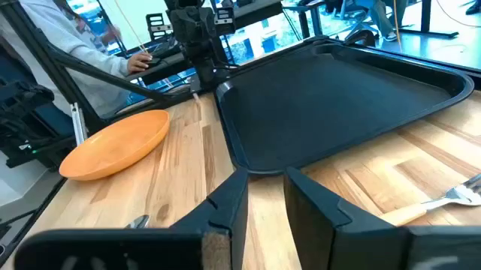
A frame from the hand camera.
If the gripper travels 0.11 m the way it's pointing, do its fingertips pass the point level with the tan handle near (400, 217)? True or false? True
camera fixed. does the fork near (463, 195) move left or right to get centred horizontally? Left
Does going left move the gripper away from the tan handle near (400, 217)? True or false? True
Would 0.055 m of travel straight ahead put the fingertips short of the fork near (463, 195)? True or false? True
